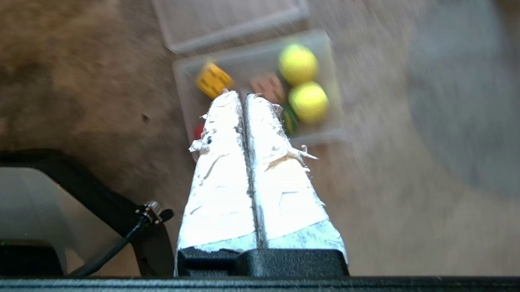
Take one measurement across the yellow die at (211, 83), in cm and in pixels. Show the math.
Physical span ≈ 5.1 cm
Opposite edges: (204, 92), (222, 70)
Apparent span = √((222 - 204)² + (92 - 70)²) = 28 px
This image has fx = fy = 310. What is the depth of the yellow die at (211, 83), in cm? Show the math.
Distance from the camera = focal length × physical span / apparent span = 310 × 5.1 / 28 = 56.5 cm
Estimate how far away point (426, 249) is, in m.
0.645
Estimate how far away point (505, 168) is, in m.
0.627
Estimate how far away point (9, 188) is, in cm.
40.3
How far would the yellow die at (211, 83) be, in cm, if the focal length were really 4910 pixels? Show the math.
Distance from the camera = focal length × physical span / apparent span = 4910 × 5.1 / 28 = 894.3 cm
